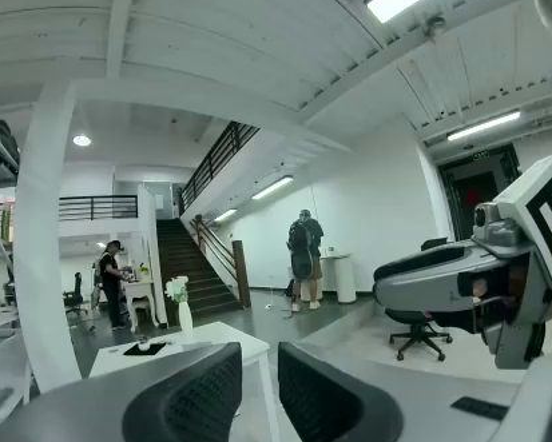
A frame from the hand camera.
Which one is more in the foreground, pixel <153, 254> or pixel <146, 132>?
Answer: Pixel <153, 254>.
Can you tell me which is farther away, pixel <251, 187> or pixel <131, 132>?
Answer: Pixel <131, 132>.
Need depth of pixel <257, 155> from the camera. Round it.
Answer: 3.1 m.
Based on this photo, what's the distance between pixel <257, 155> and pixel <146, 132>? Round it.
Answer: 4.9 m.
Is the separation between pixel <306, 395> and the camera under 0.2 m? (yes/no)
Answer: Yes.
